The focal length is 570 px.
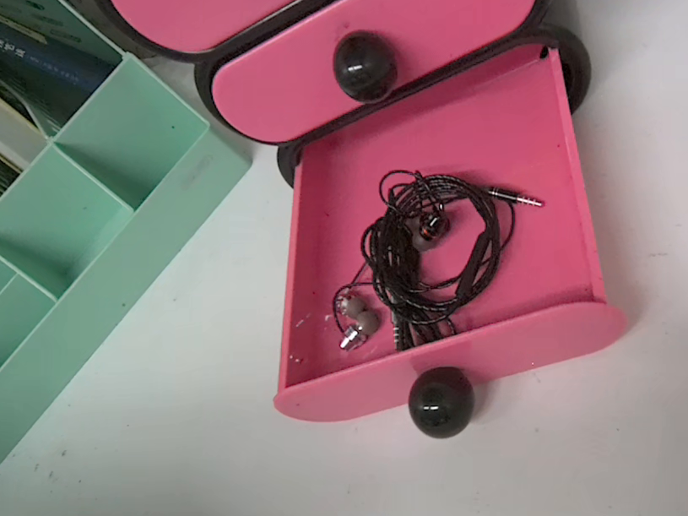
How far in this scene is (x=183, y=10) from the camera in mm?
302

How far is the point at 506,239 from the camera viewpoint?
29.4 cm

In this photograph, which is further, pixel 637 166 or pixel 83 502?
pixel 83 502

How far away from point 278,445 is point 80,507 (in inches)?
6.45

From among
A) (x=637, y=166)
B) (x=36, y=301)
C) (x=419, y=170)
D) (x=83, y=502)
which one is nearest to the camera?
(x=637, y=166)

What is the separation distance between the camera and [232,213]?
1.628 feet

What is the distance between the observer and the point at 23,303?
1.666 feet

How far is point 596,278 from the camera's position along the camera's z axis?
222mm

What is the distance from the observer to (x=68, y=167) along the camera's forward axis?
20.30 inches

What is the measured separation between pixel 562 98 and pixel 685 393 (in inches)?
5.84

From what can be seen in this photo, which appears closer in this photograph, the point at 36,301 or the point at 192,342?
the point at 192,342

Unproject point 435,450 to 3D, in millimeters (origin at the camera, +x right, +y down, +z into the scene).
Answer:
(46, 89, 274)

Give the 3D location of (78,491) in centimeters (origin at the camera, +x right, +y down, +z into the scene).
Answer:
(-16.9, 14.8, 43.4)

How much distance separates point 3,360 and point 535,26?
449 mm

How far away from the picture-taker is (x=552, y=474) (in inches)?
9.05

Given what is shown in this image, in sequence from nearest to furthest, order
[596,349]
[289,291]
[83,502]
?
[596,349] < [289,291] < [83,502]

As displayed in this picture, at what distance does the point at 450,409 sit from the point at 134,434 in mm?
261

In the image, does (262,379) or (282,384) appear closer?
(282,384)

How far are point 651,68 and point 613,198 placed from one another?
8.5 cm

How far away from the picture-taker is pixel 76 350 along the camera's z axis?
0.51 meters

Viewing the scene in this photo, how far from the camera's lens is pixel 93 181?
492mm

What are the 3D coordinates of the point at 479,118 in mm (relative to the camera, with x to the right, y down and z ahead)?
(85, -80, 348)

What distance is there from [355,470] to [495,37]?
21.9 centimetres
